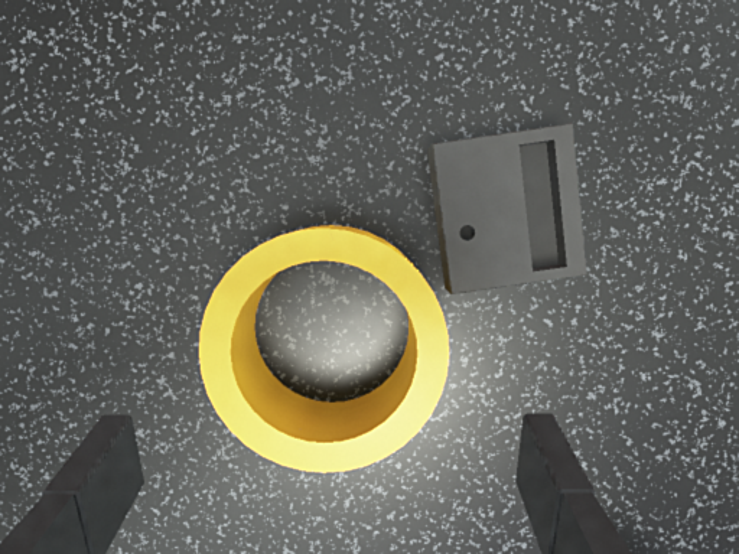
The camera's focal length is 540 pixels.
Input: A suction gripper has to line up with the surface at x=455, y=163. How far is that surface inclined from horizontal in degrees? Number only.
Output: 0
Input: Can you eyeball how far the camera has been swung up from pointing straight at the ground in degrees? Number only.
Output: 7
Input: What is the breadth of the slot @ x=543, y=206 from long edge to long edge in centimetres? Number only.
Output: 1.6
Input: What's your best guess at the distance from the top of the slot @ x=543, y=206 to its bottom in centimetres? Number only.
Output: 1.1
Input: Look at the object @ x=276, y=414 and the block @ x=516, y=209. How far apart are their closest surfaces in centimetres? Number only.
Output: 0.8
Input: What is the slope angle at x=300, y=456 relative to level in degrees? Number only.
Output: 0
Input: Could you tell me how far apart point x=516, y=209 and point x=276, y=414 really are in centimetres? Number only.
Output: 13.8
